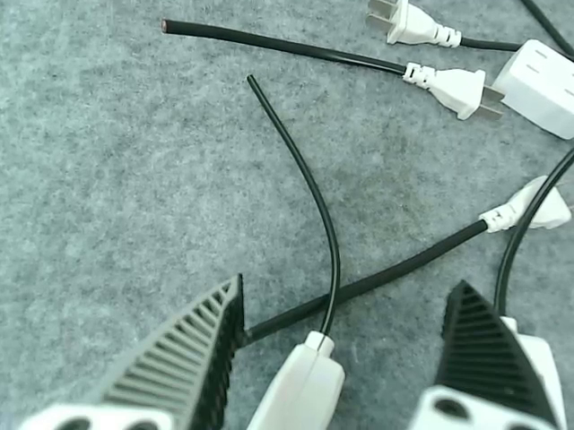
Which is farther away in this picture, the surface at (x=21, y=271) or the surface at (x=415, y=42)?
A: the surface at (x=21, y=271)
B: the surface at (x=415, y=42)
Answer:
B: the surface at (x=415, y=42)
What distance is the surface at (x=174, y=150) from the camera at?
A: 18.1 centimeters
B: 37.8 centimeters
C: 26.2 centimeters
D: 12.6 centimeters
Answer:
A: 18.1 centimeters
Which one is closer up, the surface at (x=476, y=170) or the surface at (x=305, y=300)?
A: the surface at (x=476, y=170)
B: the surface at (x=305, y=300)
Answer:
B: the surface at (x=305, y=300)
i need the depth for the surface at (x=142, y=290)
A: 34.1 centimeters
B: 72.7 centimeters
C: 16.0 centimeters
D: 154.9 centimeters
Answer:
C: 16.0 centimeters
